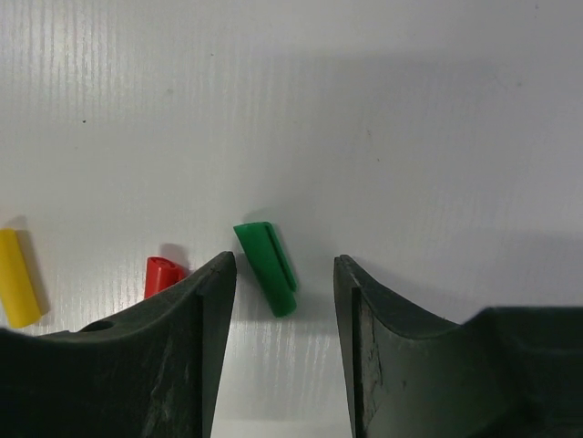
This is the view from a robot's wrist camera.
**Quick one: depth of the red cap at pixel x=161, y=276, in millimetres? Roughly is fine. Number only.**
145

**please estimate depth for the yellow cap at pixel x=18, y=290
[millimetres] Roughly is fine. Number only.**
149

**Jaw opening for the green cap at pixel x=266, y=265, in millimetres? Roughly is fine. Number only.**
15

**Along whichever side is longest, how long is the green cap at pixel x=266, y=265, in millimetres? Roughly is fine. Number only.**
41

